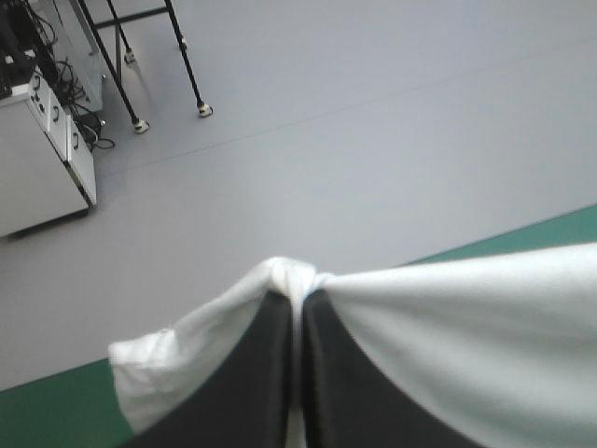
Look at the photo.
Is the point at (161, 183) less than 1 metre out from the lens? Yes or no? No
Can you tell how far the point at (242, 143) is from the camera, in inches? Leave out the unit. 82.5
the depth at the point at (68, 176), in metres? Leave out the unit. 1.819
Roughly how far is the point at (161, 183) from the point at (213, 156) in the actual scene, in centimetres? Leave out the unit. 25.3
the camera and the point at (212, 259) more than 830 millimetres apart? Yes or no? Yes
